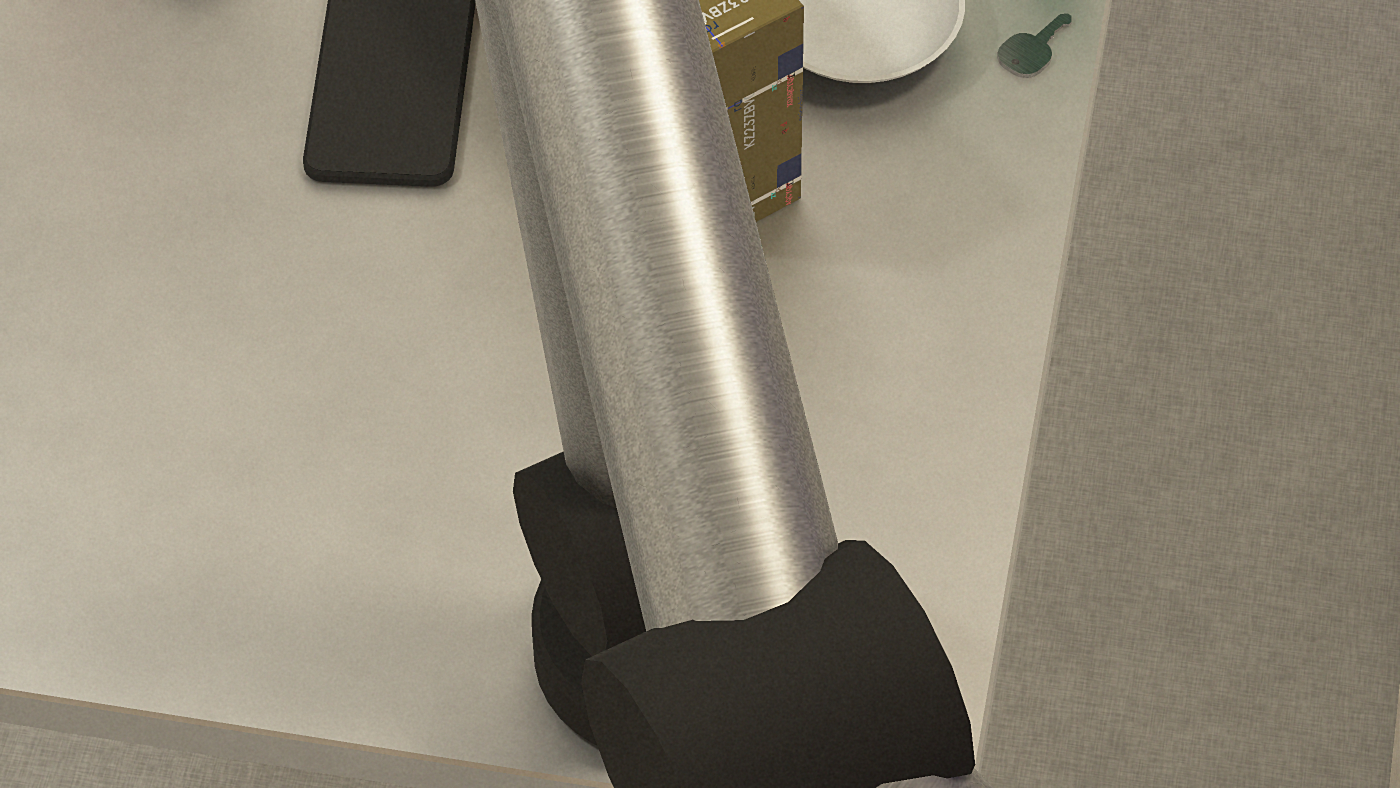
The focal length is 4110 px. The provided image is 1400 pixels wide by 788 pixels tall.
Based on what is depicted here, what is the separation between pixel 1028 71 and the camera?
2.102m

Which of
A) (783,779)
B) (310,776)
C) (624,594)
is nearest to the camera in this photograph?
(783,779)

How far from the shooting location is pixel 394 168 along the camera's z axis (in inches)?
81.16

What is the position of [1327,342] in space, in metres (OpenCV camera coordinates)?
(0.474, -0.039, 3.102)

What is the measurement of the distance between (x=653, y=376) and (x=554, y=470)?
0.434 metres

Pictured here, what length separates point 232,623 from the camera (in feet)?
6.272

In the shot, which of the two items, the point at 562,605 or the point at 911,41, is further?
the point at 911,41

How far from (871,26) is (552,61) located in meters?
0.746

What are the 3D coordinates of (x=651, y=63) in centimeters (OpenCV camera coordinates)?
(-1.6, -11.1, 138.3)

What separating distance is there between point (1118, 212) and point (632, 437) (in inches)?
73.44

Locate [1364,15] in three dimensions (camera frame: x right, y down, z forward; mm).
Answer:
(533, -304, 3295)

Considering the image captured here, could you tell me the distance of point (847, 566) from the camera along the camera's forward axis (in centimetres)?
133.3

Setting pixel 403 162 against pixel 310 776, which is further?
pixel 310 776

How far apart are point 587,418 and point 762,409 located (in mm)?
387

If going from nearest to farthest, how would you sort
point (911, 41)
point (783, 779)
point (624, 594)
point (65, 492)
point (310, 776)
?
point (783, 779)
point (624, 594)
point (65, 492)
point (911, 41)
point (310, 776)

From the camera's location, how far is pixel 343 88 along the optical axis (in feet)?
6.867

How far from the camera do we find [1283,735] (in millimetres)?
2898

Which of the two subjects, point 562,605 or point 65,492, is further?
point 65,492

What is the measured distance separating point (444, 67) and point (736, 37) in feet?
0.746

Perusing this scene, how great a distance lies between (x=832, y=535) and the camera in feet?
4.431

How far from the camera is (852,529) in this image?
193.9cm

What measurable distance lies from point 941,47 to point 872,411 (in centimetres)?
21.6

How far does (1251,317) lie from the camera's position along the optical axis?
3117 mm
